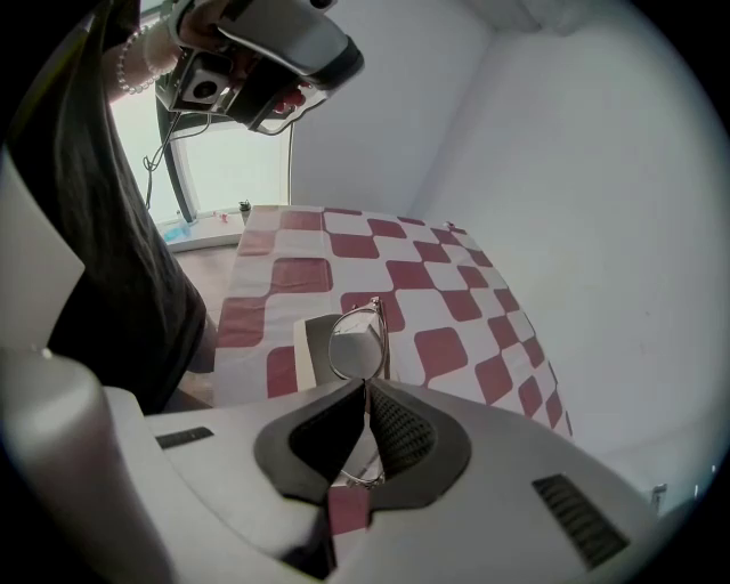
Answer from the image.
> Next: the case near (311, 353) or point (451, 379), which is closer to the camera? If it isn't there, say None.
case near (311, 353)
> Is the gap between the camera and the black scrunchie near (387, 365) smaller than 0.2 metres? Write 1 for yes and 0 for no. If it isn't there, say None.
None
